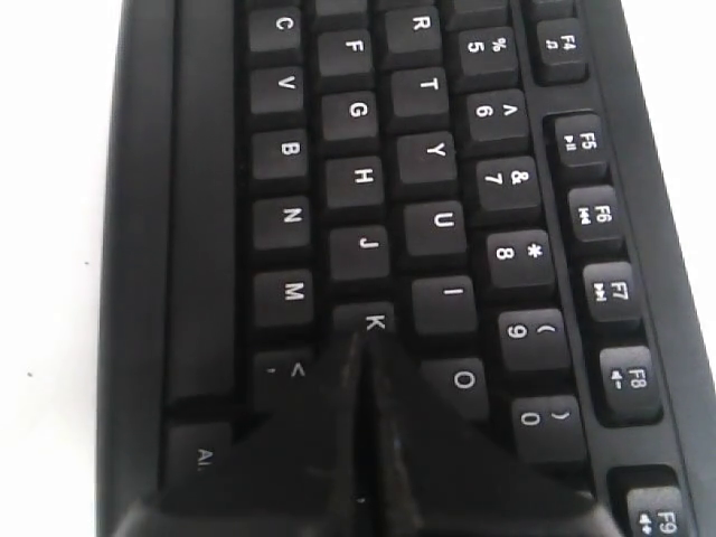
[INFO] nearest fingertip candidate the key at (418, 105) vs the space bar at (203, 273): space bar
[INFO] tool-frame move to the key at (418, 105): right by 0.6 inches, then up by 2.3 inches, then forward by 1.9 inches
